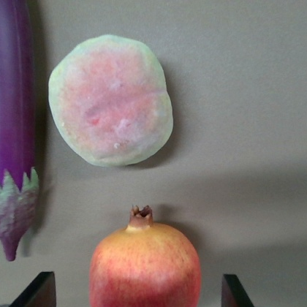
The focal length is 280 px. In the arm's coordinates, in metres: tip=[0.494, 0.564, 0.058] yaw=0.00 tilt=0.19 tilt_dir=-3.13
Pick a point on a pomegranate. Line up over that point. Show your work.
Pomegranate: pixel (145, 283)
Spot straight below the gripper: (141, 279)
Offset right in the image ≈ 0.003 m
Offset up in the image ≈ 0.000 m
Image right, in the arm's axes = (cos(yaw), sin(yaw)) = (cos(0.00), sin(0.00)) = (1.000, 0.000)
Image up, in the arm's axes = (-sin(yaw), cos(yaw)) = (0.000, 1.000)
Move = offset right × image right + offset up × image up = 0.003 × (1.000, 0.000) + 0.000 × (0.000, 1.000) = (0.003, 0.000) m
New position = tip + move = (0.494, 0.564) + (0.003, 0.000) = (0.497, 0.564) m
Length of the move = √(0.003² + 0.000²) = 0.003 m
Already lined up (within 0.02 m)? 0.003 < 0.02, so yes
